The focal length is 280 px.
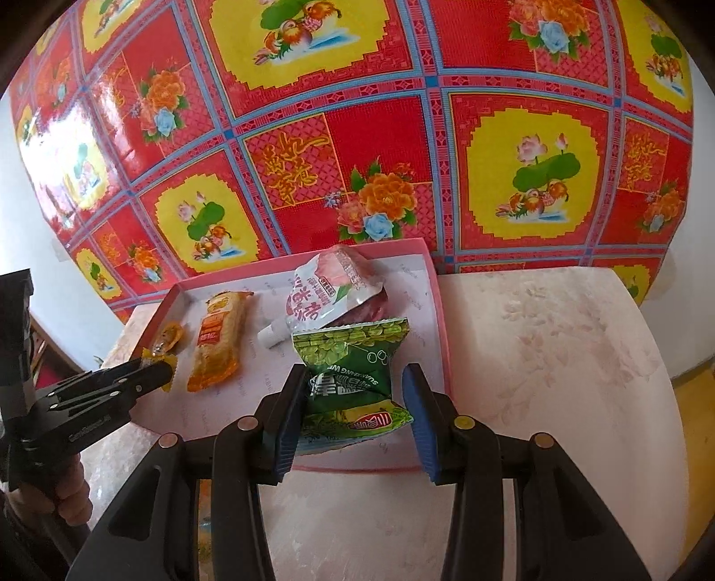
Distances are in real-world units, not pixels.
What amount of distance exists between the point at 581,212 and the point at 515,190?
0.068m

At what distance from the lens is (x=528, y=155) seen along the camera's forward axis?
5.70 inches

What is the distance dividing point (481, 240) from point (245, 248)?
0.211m

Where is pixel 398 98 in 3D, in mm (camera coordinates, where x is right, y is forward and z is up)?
(25, 137, 127)

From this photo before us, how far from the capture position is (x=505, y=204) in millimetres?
178

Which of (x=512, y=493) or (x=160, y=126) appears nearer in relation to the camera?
(x=512, y=493)

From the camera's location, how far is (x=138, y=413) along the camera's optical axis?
0.186 meters

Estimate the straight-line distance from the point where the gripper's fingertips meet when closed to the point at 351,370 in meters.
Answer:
0.019

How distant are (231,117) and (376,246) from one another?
0.157 m

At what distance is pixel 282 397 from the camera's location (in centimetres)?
8.6

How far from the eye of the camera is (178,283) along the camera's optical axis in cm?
26.8

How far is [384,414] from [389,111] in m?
0.170

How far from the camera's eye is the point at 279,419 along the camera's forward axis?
7.6cm

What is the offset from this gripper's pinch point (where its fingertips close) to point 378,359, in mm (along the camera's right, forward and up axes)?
(7, -14, 11)

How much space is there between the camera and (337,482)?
0.425 feet

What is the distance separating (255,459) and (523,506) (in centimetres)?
7.4

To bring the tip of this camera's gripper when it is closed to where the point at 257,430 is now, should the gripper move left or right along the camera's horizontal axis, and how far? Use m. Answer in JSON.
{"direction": "left", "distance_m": 0.030}

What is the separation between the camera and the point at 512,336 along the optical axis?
0.167m

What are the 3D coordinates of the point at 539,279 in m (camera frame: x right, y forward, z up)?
(0.152, 0.195, 0.018)

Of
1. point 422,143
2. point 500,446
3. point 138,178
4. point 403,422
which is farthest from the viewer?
point 138,178

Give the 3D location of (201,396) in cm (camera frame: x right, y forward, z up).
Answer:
(-12.9, 18.8, -7.9)

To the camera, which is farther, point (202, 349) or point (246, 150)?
point (202, 349)

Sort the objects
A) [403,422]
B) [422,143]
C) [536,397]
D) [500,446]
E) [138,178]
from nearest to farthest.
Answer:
[500,446] < [403,422] < [536,397] < [422,143] < [138,178]

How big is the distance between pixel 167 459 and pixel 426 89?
0.211 m

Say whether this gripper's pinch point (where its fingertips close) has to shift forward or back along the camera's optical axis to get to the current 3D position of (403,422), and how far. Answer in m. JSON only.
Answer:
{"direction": "back", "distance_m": 0.035}

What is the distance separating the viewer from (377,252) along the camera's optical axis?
22.7 cm

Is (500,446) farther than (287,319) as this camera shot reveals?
No
